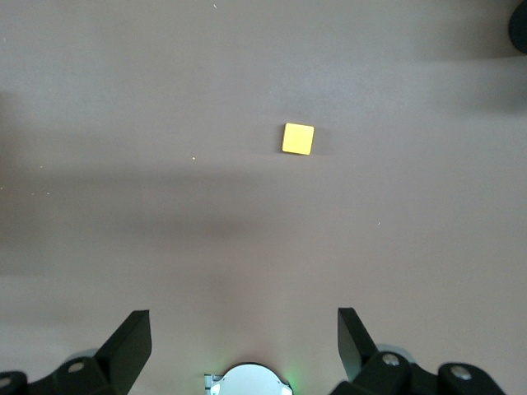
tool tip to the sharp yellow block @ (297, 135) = 43.8 centimeters
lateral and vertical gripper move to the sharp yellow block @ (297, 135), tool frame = 7.1 centimeters to the right, 12.4 centimeters up
